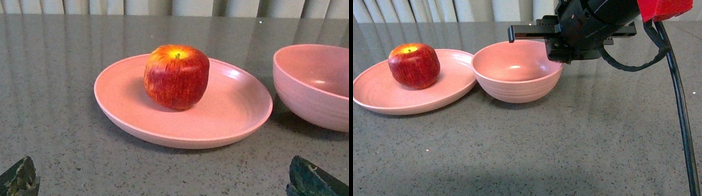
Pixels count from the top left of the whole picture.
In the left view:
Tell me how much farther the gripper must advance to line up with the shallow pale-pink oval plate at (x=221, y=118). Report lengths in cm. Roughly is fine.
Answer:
around 20 centimetres
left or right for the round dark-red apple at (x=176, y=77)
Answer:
right
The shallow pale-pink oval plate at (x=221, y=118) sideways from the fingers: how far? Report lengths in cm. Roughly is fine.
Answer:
right: 9 centimetres
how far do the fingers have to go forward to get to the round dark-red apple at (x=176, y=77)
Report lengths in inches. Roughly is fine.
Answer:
around 8 inches
